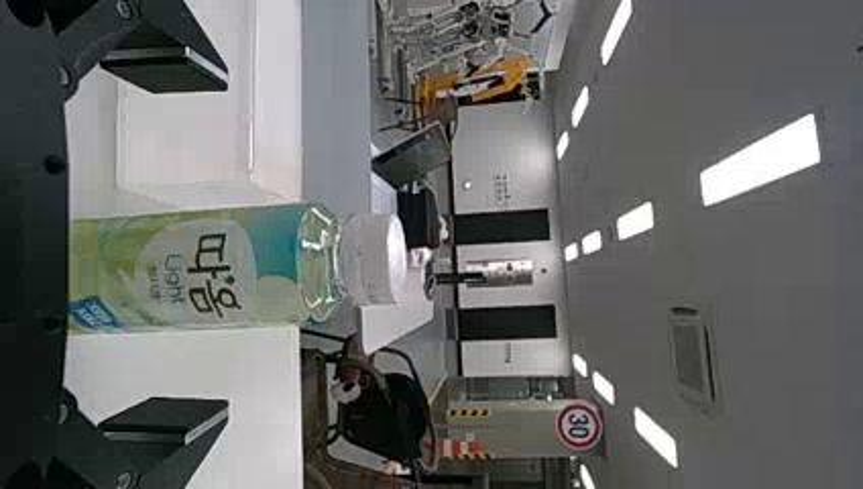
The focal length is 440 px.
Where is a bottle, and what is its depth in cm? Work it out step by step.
Position in the image: (259, 265)
Edge pixels: (233, 210), (240, 326)
Apparent span = sqrt((240 - 233)^2 + (326 - 210)^2) = 116 px
True span: about 4.9 cm
Distance = focal length * true span / apparent span = 440 * 4.9 / 116 = 18.6 cm
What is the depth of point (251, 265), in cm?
17.5
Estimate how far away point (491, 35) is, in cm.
410.2
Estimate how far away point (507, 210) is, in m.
6.424
